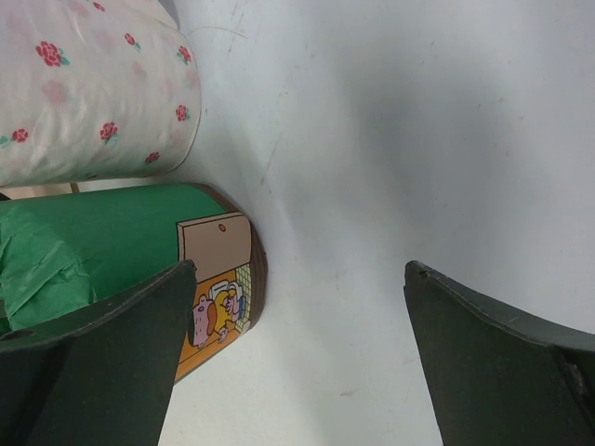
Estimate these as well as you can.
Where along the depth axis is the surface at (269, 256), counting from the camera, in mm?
219 mm.
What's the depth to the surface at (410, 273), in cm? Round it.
14 cm.
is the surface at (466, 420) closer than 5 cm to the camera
No.
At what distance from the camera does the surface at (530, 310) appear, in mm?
157 mm.
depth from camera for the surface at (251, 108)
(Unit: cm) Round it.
21 cm.
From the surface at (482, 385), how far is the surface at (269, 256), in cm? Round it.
15 cm.
